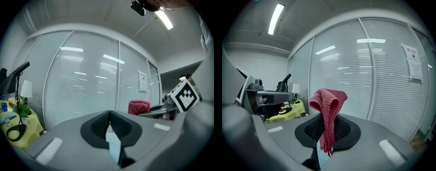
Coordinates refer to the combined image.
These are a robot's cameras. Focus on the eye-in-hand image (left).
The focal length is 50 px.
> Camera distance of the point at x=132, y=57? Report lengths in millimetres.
Roughly 1147 millimetres.
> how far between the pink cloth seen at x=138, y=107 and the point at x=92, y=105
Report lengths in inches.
Somewhere around 26.9 inches.
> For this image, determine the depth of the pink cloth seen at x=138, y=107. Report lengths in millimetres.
Approximately 148 millimetres.
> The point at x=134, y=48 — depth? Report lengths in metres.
About 1.244 metres.
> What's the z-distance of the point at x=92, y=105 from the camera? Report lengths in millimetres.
I'd estimate 696 millimetres.
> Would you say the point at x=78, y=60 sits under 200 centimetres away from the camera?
yes
